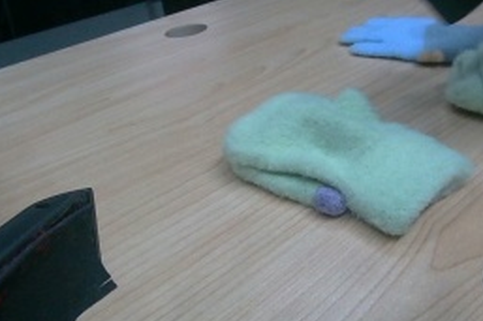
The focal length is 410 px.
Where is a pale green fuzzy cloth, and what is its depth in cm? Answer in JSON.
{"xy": [312, 141], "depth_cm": 20.4}
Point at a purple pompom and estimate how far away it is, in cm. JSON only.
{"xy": [329, 198], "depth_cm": 18.1}
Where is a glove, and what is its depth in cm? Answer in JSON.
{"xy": [423, 40], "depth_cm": 32.0}
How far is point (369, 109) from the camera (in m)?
0.220
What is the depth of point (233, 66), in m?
0.354
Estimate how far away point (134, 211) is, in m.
0.209
